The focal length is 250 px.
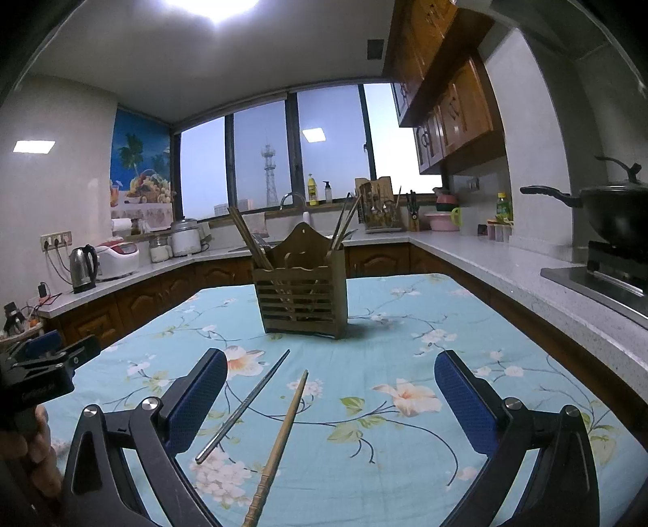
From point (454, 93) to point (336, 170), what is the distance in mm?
1085

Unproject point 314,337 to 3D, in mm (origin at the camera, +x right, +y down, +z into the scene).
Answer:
(-20, 93, 378)

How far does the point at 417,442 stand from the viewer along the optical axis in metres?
0.160

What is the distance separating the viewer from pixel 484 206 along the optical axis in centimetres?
123.3

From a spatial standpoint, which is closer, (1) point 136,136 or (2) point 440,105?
(2) point 440,105

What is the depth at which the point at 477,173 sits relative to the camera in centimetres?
125.9

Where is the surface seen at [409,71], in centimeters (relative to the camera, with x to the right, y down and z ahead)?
(50.3, -127.5, 107.7)

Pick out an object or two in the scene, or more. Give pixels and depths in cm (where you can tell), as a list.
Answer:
- black wok (615,215)
- blue floral tablecloth (405,324): 38.2 cm
- slatted wooden holder (303,302): 37.5 cm

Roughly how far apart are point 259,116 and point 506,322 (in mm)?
2218

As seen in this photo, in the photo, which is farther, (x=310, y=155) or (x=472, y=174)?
(x=310, y=155)

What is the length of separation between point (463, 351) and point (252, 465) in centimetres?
27.2

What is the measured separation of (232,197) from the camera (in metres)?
1.956

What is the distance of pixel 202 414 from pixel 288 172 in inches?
78.20

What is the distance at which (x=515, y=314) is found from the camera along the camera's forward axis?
34.3 centimetres

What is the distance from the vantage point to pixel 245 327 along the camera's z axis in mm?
436

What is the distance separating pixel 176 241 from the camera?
1.620m

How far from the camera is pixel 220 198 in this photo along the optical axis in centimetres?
198.5

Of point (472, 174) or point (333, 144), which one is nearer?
point (472, 174)
